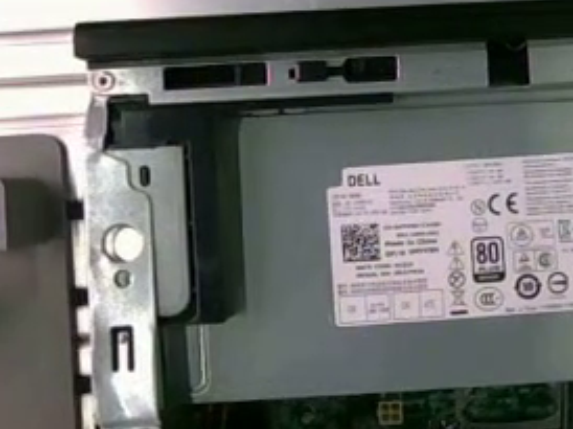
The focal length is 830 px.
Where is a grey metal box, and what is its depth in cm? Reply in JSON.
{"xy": [285, 346], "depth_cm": 22.2}
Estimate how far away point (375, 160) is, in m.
0.22
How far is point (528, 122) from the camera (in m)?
0.22
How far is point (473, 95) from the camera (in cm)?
22.1
